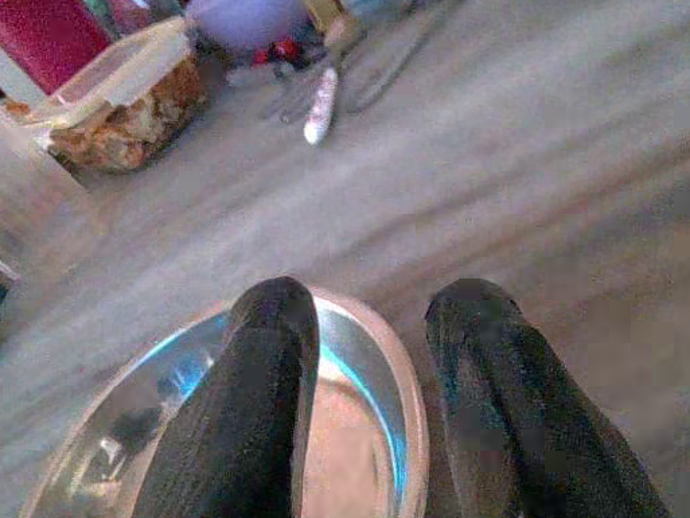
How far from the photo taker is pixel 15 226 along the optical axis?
34.8 centimetres

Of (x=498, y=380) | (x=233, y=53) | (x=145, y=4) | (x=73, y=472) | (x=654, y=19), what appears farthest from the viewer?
(x=145, y=4)

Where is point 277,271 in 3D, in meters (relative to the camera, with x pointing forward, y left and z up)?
(0.251, 0.031, -0.006)

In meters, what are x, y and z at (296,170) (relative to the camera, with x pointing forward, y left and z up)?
(0.317, 0.029, 0.051)

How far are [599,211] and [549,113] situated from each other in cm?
7.0

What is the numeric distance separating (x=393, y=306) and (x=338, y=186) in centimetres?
10.0

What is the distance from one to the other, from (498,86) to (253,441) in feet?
0.838

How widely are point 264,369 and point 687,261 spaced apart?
5.53 inches

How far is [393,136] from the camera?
291mm

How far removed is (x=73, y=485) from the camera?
0.614 feet

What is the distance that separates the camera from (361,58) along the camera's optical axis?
38.3 cm

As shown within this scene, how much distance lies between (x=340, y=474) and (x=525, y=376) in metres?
0.104

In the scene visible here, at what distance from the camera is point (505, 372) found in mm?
70

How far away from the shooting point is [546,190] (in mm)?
205

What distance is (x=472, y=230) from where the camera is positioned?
208mm

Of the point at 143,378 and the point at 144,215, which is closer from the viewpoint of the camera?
the point at 143,378

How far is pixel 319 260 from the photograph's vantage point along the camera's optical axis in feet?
0.794

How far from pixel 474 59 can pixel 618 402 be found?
0.224 m

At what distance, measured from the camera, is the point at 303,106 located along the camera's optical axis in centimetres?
37.6

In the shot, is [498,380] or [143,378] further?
[143,378]

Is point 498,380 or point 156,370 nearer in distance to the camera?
point 498,380

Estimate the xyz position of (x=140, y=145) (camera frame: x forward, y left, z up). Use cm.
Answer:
(43.3, 16.4, 9.1)

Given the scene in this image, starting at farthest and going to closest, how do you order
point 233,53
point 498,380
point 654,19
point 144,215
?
point 233,53 > point 144,215 > point 654,19 > point 498,380
